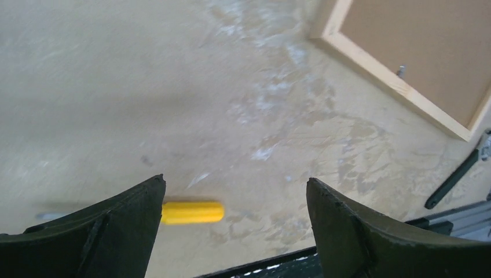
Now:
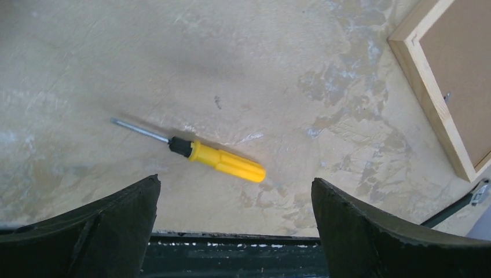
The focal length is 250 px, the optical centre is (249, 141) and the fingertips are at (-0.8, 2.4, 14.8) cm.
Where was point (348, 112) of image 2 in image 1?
[294, 121]
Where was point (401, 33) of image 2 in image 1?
[318, 29]
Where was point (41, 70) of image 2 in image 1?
out of view
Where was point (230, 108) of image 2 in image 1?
[161, 161]
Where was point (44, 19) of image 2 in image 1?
out of view
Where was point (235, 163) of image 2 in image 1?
[185, 212]
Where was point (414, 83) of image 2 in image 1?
[357, 69]
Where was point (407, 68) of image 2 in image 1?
[342, 58]
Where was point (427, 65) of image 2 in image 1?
[360, 49]
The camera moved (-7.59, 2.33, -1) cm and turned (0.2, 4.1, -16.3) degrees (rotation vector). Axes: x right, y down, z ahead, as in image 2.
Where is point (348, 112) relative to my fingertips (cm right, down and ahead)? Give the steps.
Same point in image 1: (294, 121)
Lens distortion: small
With the camera's turn undone = (294, 121) rotated by (-0.2, -4.1, 16.3) degrees = (280, 133)
Parallax in x = 280 − 348 = -68 px
Pixels from centre = 280 − 249 = 31 px
Depth = (focal length × move right − pixels from centre × move ahead) / parallax = (250 × (-7.59) − 31 × (-1)) / (-68) = (-1897.5 − (-31)) / (-68) = -1866.5 / (-68) = 27.4 cm
Right of the camera = (x − centre x) × depth / focal length = (348 − 249) × 27.4 / 250 = 10.9 cm
Down from the camera = (y − centre y) × depth / focal length = (112 − 141) × 27.4 / 250 = -3.2 cm
From the fingertips = (right, down, depth) − fingertips = (10.9, -3.2, 27.4) − (-0.8, 2.4, 14.8) = (11.7, -5.6, 12.6) cm
Between the fingers? no
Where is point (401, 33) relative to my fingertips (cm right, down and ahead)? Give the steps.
Same point in image 1: (318, 29)
Lens distortion: small
With the camera's turn undone = (318, 29) rotated by (-0.2, -4.1, 16.3) degrees = (327, 53)
Parallax in x = 327 − 401 = -74 px
Pixels from centre = 327 − 249 = 78 px
Depth = (focal length × move right − pixels from centre × move ahead) / parallax = (250 × (-7.59) − 78 × (-1)) / (-74) = (-1897.5 − (-78)) / (-74) = -1819.5 / (-74) = 24.6 cm
Right of the camera ≈ 15.2 cm
Down from the camera ≈ -10.7 cm
From the fingertips = (right, down, depth) − fingertips = (15.2, -10.7, 24.6) − (-0.8, 2.4, 14.8) = (16.0, -13.1, 9.8) cm
Between the fingers? no
